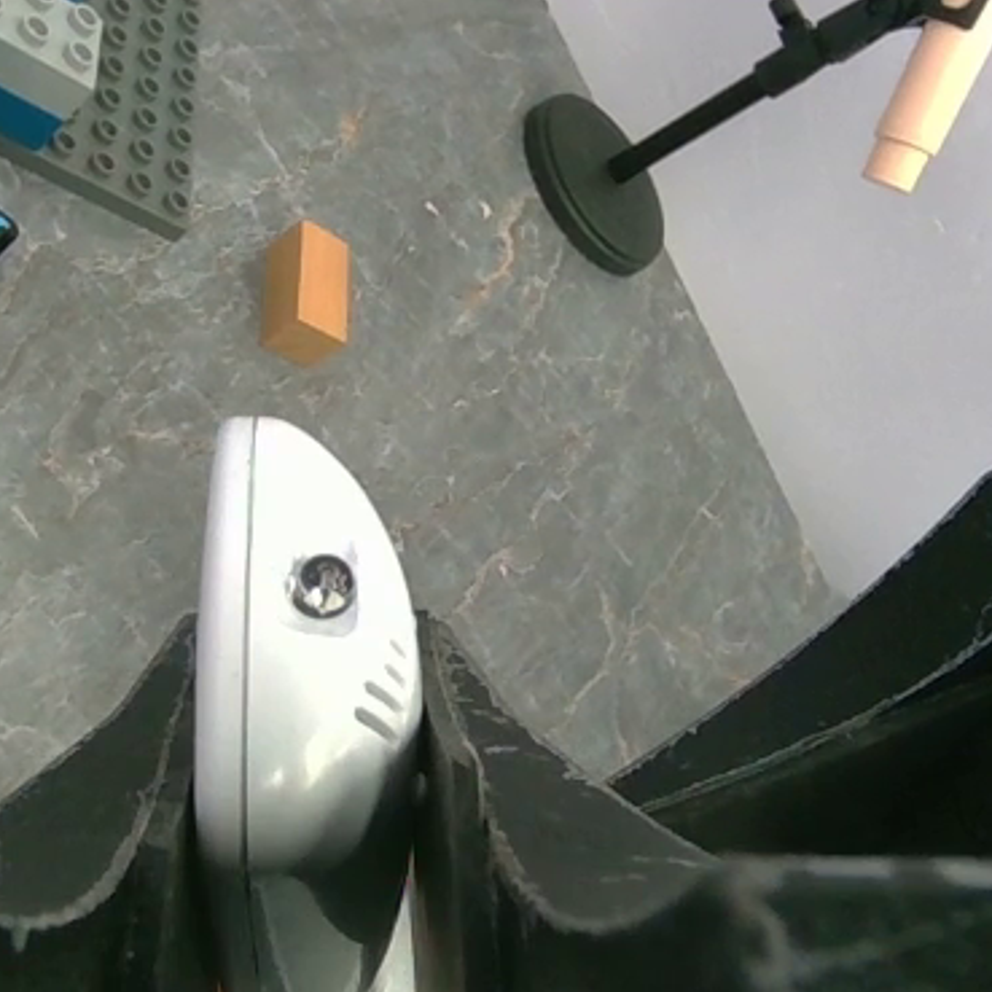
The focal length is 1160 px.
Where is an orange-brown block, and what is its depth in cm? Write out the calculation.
Pixel: (307, 262)
Endpoints: (305, 221), (305, 364)
Span in the image = 364 - 221 = 143 px
Actual span ≈ 5.7 cm
Distance from the camera = focal length · actual span / span in the image = 1160 · 5.7 / 143 = 46.2 cm
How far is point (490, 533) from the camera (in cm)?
51.3
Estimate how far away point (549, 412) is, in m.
0.58
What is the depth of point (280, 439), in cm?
10.8
